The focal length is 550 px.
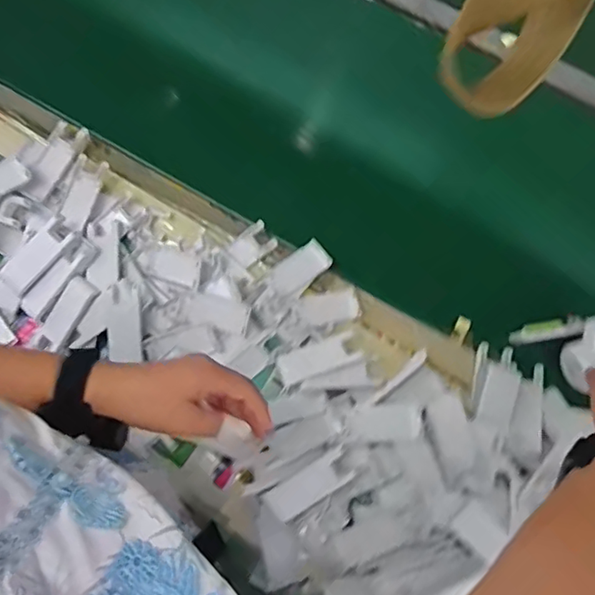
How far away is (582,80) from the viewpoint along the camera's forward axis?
2.526 feet

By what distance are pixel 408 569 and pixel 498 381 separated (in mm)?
233

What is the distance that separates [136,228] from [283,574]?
1.450 feet

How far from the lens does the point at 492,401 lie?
0.642 m

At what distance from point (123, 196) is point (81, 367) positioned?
33.1 centimetres

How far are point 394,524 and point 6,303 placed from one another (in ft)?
1.699

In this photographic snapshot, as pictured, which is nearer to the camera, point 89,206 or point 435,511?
point 435,511

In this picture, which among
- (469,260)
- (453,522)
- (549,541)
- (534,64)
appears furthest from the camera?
(469,260)

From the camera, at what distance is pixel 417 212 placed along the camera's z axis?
1041mm

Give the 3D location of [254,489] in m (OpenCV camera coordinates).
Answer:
(-0.046, 0.206, 0.595)

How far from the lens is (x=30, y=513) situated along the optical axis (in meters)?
0.270

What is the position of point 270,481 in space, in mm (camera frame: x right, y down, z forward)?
(-29, 197, 596)

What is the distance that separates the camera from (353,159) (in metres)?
1.119

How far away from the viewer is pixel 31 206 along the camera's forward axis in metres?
0.692

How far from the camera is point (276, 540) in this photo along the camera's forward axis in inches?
23.65

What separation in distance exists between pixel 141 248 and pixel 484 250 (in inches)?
22.08

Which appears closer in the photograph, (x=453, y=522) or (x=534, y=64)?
(x=534, y=64)

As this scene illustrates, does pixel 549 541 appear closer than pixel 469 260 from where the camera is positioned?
Yes

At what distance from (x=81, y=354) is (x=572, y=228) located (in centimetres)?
74.6

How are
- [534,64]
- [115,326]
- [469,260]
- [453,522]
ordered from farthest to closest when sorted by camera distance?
1. [469,260]
2. [115,326]
3. [453,522]
4. [534,64]

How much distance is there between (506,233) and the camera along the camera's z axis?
0.905 meters

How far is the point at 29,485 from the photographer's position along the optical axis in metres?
0.276

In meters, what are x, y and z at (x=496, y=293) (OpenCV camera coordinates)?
(0.331, -0.007, 0.918)
